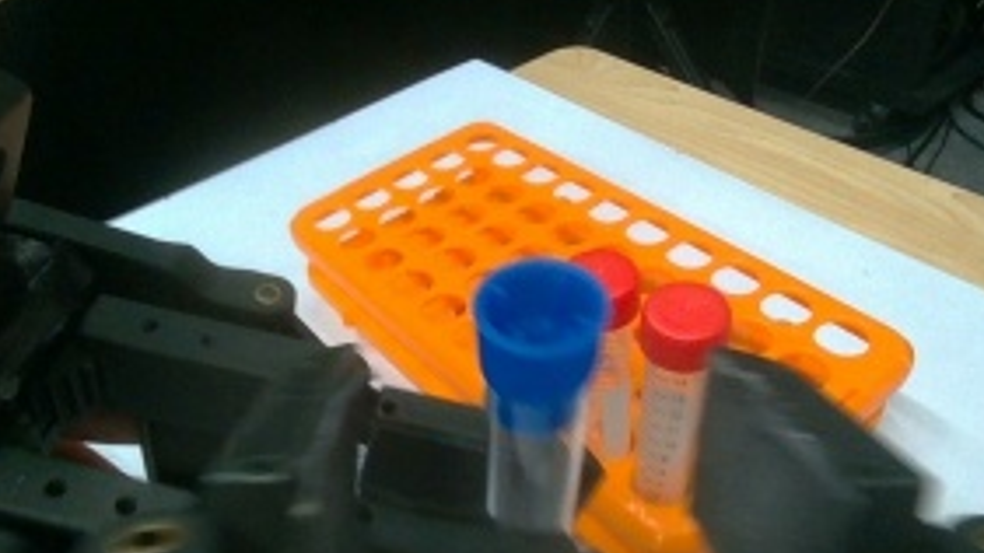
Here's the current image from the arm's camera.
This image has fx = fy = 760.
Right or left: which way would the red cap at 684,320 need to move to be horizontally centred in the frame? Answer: Left
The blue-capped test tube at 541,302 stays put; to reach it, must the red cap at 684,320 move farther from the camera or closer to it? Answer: Closer
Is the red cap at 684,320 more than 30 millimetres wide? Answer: No
